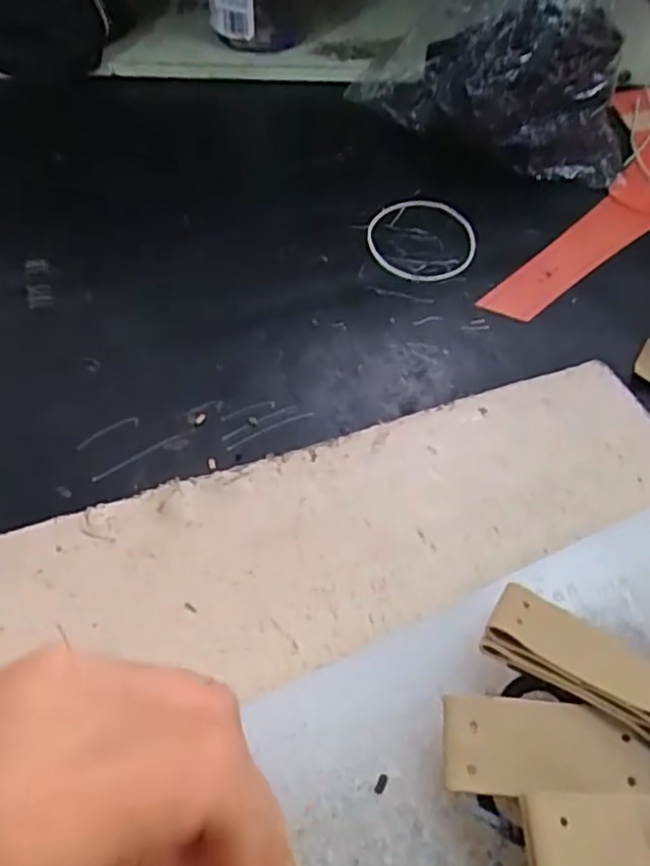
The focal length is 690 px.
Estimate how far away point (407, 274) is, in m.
0.434
